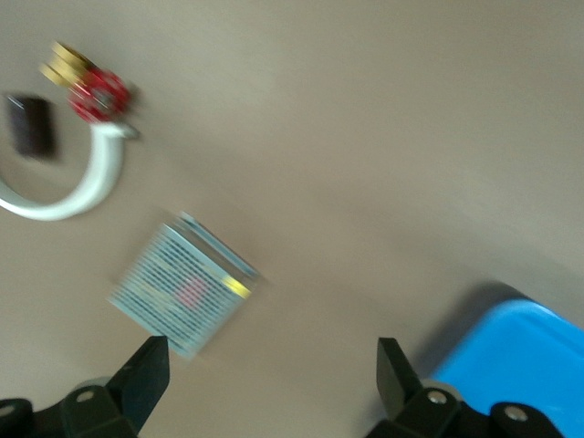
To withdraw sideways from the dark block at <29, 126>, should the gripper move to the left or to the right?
Right.
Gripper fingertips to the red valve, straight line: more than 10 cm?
Yes.
